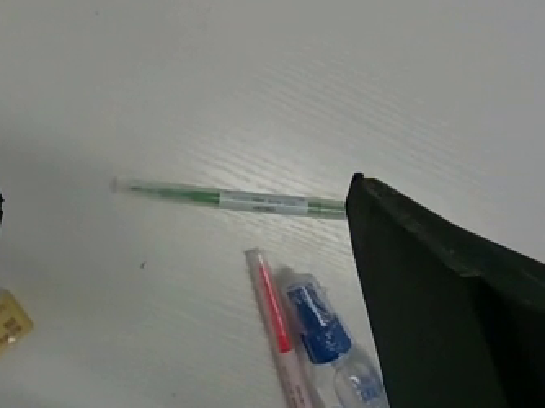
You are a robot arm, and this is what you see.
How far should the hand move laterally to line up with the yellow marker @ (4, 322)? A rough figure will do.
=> 9cm left
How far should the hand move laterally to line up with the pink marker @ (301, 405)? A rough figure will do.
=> 6cm right
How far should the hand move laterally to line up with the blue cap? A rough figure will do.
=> 7cm right
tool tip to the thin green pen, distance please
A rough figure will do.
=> approx. 19cm
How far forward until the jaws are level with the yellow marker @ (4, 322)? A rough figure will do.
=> approx. 4cm
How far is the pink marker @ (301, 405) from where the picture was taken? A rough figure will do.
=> approx. 33cm
